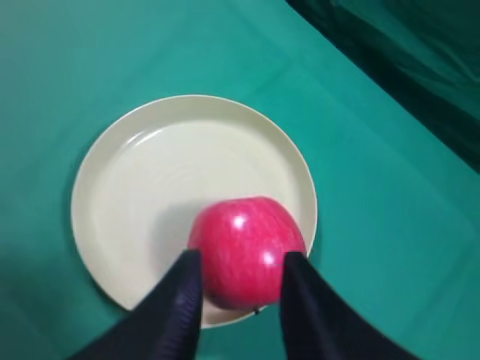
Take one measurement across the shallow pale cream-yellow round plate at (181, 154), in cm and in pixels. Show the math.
True size ≈ 18.3 cm
Edges: (73, 227), (300, 154)
Size in pixels = √((300 − 73)² + (227 − 154)²) = 238 px
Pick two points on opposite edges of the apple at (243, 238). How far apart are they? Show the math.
True size ≈ 6.2 cm
Edges: (230, 199), (267, 304)
Size in pixels = √((267 − 230)² + (304 − 199)²) = 111 px
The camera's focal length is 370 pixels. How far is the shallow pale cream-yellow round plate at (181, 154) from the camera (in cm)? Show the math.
Distance from the camera = focal length × true size ÷ size in pixels = 370 × 18.3 ÷ 238 = 28.4 cm
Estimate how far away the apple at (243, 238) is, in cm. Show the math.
Distance from the camera = focal length × true size ÷ size in pixels = 370 × 6.2 ÷ 111 = 20.7 cm
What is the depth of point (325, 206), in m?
0.313
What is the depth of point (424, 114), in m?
0.362
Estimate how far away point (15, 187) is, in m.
0.286
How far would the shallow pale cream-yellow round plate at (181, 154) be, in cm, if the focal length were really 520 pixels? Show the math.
Distance from the camera = focal length × true size ÷ size in pixels = 520 × 18.3 ÷ 238 = 40.0 cm
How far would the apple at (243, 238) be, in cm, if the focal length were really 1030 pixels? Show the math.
Distance from the camera = focal length × true size ÷ size in pixels = 1030 × 6.2 ÷ 111 = 57.5 cm
